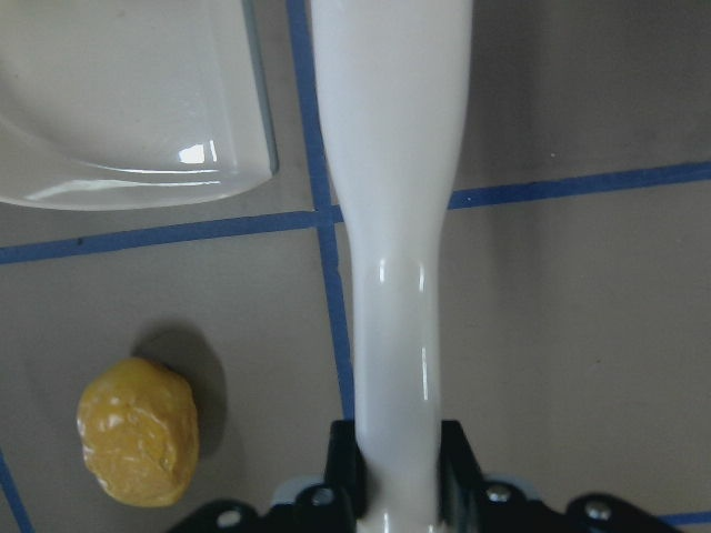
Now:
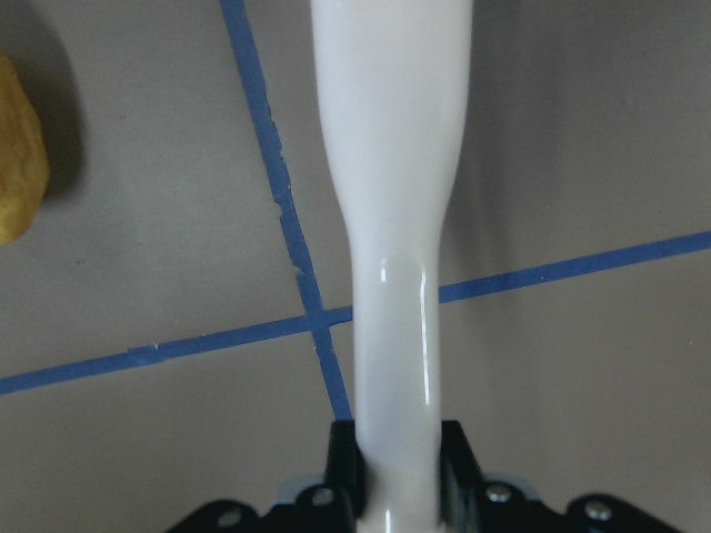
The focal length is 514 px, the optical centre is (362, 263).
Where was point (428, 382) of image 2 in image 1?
moved
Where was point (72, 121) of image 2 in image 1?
[218, 409]
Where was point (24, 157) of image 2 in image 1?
[192, 451]
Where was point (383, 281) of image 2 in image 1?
moved
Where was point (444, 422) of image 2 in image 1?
on the gripper
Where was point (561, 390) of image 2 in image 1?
out of view
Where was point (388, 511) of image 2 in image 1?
moved
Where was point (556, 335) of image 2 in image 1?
out of view
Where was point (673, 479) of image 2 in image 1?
out of view
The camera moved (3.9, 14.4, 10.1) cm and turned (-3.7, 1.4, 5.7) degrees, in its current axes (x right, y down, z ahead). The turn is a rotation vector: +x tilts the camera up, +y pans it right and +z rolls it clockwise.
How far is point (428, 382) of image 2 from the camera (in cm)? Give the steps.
In image 1: it moved, so can't triangulate
Depth ≈ 13.9 cm
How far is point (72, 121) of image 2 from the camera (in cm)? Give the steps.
In image 1: (218, 409)
Lens distortion: small
With the camera's turn undone = (218, 409) rotated by (3.7, -1.4, -5.7) degrees = (220, 389)
Disparity in y = 389 - 121 = 268 px
Pixels from centre = 389 - 263 = 126 px
Depth = (focal length * move down - pixels from centre * move ahead) / disparity = (514 * 14.4 - 126 * 10.1) / 268 = (7401.6 - 1272.6) / 268 = 6129 / 268 = 22.9 cm
